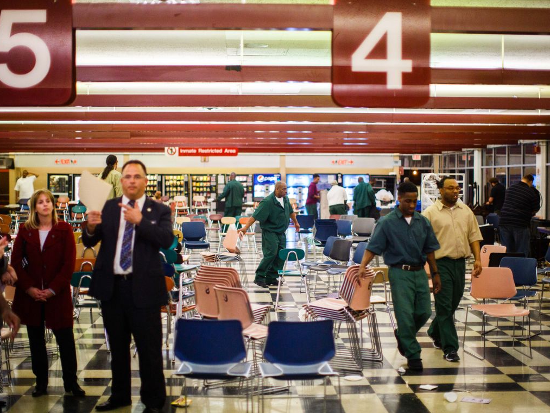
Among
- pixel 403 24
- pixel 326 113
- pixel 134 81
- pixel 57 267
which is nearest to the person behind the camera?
pixel 403 24

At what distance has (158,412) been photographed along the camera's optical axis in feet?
13.4

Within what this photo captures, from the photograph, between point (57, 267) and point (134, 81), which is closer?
point (57, 267)

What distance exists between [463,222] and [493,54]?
419cm

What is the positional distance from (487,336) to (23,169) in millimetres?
25809

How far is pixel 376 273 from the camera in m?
5.74

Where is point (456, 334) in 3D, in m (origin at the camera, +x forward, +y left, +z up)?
(5.60, -1.71, -1.21)

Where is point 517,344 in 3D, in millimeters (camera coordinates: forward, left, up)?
(6243, -2554, -1454)

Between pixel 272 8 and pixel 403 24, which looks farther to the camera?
pixel 272 8

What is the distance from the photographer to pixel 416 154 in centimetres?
2463

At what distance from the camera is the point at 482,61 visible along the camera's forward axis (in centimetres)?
929

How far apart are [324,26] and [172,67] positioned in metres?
3.51

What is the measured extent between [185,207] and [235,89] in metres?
9.76

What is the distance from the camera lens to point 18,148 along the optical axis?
22.5 metres

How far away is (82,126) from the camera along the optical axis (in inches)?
564

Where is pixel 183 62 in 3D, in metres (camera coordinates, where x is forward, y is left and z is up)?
(9.34, 1.44, 2.26)

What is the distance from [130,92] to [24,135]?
226 inches

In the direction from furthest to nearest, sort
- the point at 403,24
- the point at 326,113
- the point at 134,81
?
the point at 326,113, the point at 134,81, the point at 403,24

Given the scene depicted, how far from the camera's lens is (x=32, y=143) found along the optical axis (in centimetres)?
2060

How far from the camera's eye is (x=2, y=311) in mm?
3307

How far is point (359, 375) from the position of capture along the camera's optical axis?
5.11 metres

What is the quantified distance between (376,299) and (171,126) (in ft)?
29.4
